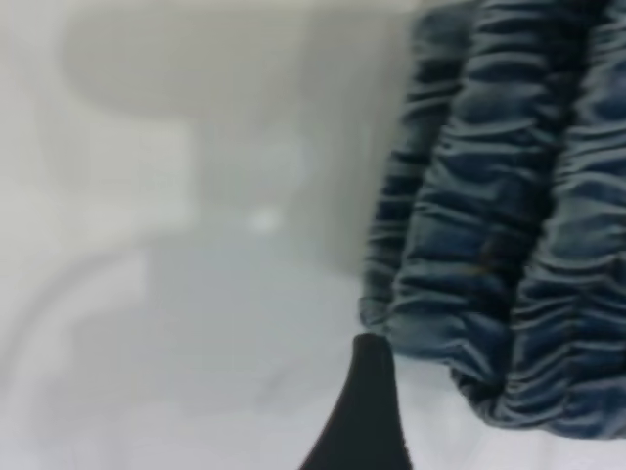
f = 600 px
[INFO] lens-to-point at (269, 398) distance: 26cm
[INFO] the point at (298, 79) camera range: 26cm
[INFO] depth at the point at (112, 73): 24cm
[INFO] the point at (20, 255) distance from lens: 24cm
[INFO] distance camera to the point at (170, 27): 25cm
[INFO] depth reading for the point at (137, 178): 25cm
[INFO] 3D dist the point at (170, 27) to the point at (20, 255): 11cm
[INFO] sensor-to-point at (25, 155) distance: 24cm
